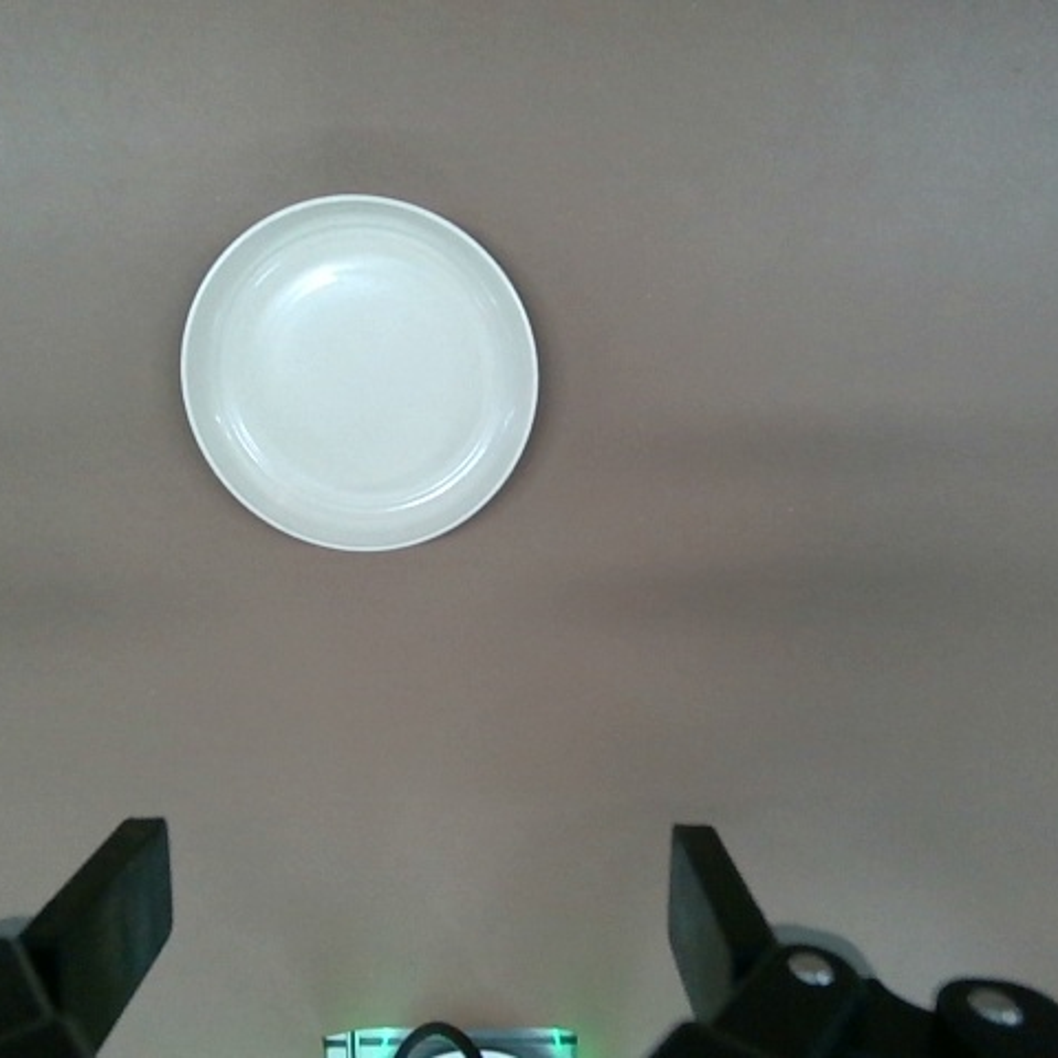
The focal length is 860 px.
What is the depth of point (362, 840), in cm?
60.4
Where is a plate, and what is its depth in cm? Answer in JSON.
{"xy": [358, 362], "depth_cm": 49.3}
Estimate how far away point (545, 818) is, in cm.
60.3
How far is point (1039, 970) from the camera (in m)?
0.66
